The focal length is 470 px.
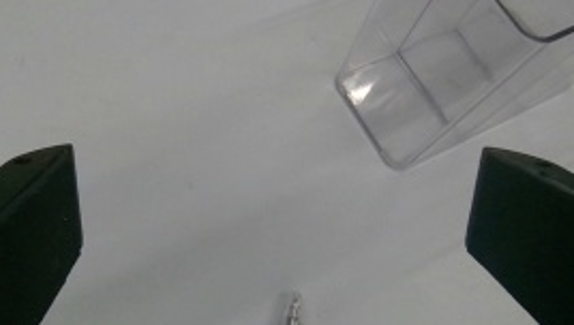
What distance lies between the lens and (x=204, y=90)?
0.229 m

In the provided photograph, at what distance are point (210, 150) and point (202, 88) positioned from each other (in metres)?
0.034

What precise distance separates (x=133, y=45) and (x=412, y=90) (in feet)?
0.450

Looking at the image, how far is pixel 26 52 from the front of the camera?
0.718 feet

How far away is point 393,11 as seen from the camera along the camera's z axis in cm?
18.5

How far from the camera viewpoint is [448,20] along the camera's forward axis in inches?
6.38

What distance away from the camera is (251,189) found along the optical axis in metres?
0.213

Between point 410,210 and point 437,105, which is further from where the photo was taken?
point 410,210

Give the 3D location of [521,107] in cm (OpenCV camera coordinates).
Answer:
(11.4, -2.7, 23.9)

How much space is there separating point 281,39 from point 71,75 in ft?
0.357

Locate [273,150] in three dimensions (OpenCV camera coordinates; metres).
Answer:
(-0.007, -0.006, 0.223)

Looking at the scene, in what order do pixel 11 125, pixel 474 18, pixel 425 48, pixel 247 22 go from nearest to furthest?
pixel 474 18
pixel 425 48
pixel 11 125
pixel 247 22

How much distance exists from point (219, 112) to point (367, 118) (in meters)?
0.073

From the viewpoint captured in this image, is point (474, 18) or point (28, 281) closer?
point (28, 281)

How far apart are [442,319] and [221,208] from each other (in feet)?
0.352

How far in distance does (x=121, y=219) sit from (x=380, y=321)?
120 millimetres

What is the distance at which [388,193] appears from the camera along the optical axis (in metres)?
0.225

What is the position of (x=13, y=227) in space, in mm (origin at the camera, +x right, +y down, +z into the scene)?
(-43, 10, 70)

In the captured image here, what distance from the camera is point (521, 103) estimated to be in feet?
0.750

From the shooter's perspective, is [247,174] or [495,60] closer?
[495,60]

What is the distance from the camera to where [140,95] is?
0.221 meters

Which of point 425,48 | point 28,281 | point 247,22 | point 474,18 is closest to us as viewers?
point 28,281

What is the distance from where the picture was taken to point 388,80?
0.680ft
